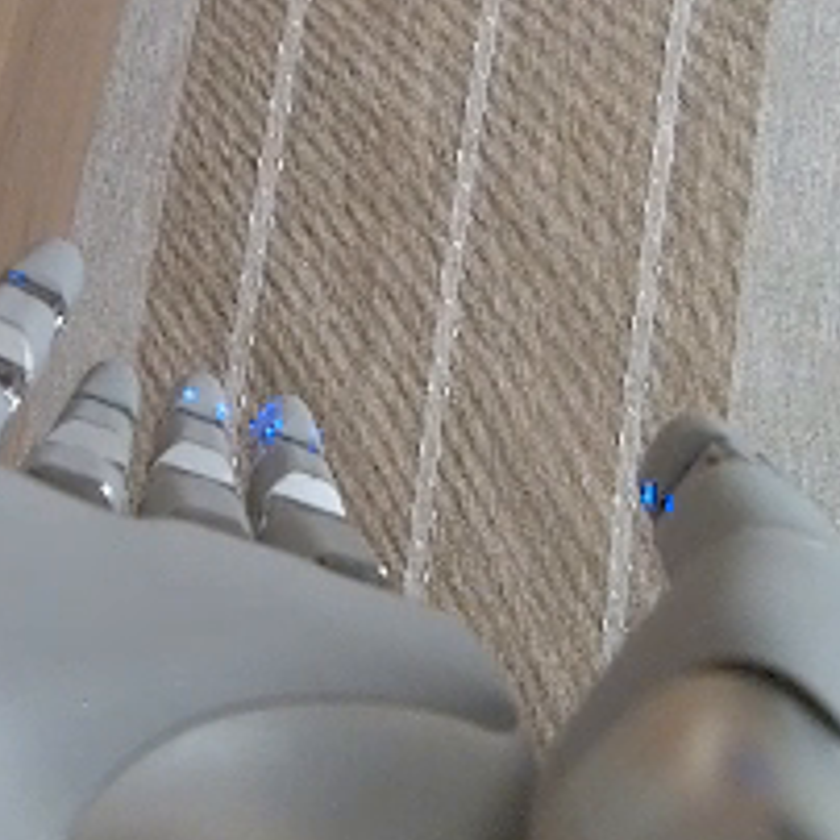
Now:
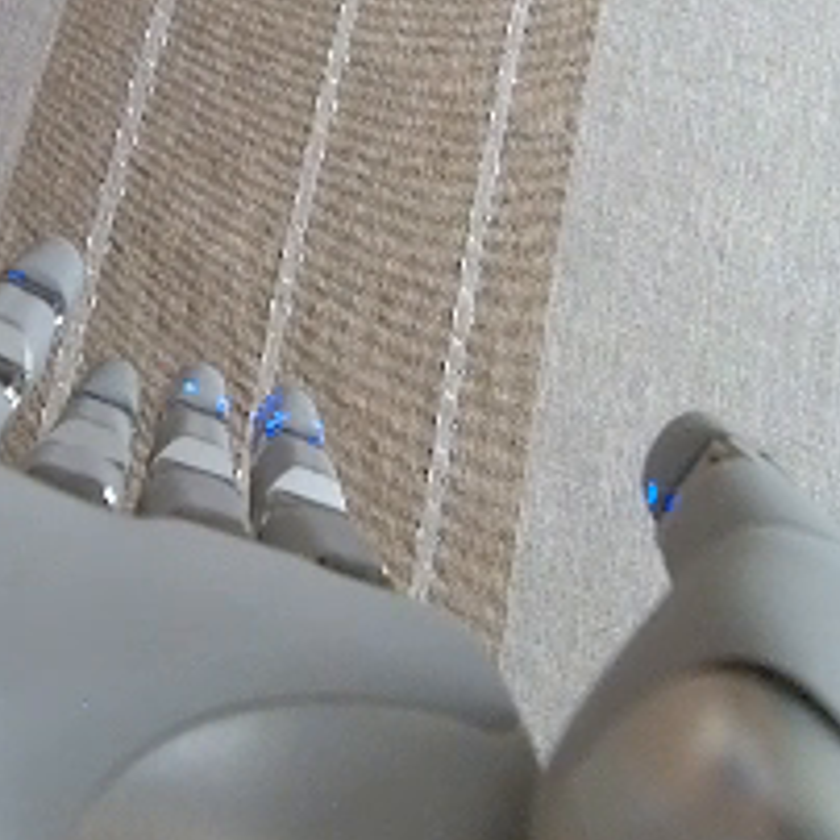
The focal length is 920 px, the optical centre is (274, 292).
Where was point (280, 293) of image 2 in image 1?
[471, 139]
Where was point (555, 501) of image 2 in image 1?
[781, 338]
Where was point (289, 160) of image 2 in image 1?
[471, 0]
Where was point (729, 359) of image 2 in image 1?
out of view
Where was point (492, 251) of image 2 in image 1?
[699, 78]
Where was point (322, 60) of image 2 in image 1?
out of view
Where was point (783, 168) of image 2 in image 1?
out of view
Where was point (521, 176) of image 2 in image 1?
out of view
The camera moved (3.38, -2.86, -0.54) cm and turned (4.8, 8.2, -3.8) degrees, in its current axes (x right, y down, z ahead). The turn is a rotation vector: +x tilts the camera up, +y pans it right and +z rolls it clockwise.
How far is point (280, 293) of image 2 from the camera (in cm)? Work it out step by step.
Same point in image 1: (471, 139)
Lens distortion: small, but non-square pixels can throw off triangulation
Depth ≈ 51.0 cm
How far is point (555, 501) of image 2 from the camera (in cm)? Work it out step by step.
Same point in image 1: (781, 338)
Lens distortion: small, but non-square pixels can throw off triangulation
Depth ≈ 51.9 cm
